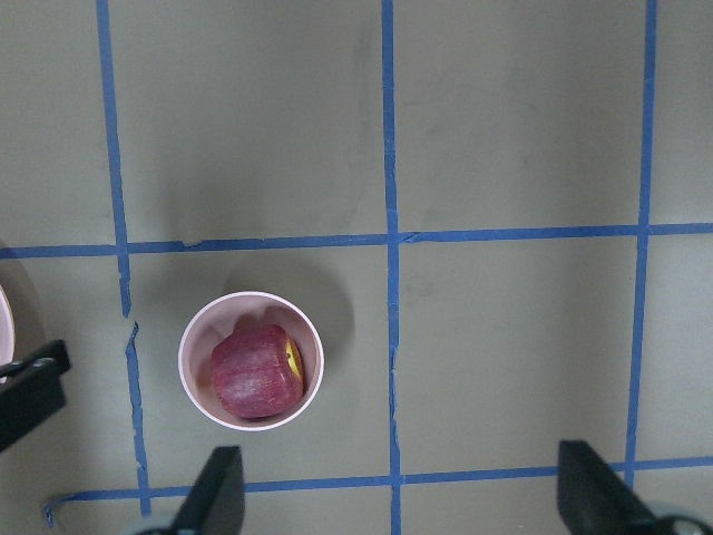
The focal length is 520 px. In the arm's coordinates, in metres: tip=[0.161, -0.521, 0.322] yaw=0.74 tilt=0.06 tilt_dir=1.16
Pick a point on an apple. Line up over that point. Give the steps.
Apple: at (256, 365)
Where the gripper would land: (356, 304)
Error right in the picture ~ -0.085 m
Error up in the picture ~ -0.039 m
Picture right, in the arm's axes = (cos(yaw), sin(yaw)) = (cos(0.74), sin(0.74)) = (0.738, 0.674)
Picture up, in the arm's axes = (-sin(yaw), cos(yaw)) = (-0.674, 0.738)
Move = error right * picture right + error up * picture up = -0.085 * (0.738, 0.674) + (-0.039) * (-0.674, 0.738) = (-0.036, -0.086) m
Goal = tip + move = (0.161, -0.521) + (-0.036, -0.086) = (0.125, -0.607) m
Length of the move = sqrt((-0.036)**2 + (-0.086)**2) = 0.093 m
Lined up before moving (within 0.02 m)? 0.093 >= 0.02, so no
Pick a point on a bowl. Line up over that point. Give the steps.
Bowl: at (243, 309)
Where the gripper would land: (356, 304)
Error right in the picture ~ -0.103 m
Error up in the picture ~ 0.000 m
Picture right, in the arm's axes = (cos(yaw), sin(yaw)) = (cos(0.74), sin(0.74)) = (0.738, 0.674)
Picture up, in the arm's axes = (-sin(yaw), cos(yaw)) = (-0.674, 0.738)
Move = error right * picture right + error up * picture up = -0.103 * (0.738, 0.674) + 0.000 * (-0.674, 0.738) = (-0.076, -0.069) m
Goal = tip + move = (0.161, -0.521) + (-0.076, -0.069) = (0.085, -0.590) m
Length of the move = sqrt((-0.076)**2 + (-0.069)**2) = 0.103 m
Lined up before moving (within 0.02 m)? 0.103 >= 0.02, so no
